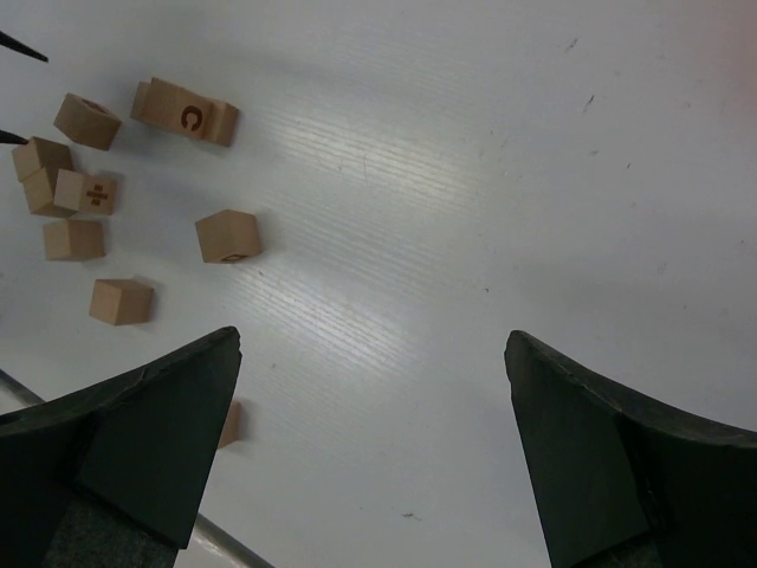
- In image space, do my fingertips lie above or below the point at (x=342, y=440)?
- above
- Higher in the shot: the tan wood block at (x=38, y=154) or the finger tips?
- the tan wood block at (x=38, y=154)
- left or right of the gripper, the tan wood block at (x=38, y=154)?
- left
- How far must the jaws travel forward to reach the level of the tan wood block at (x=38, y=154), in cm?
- 23.9 cm
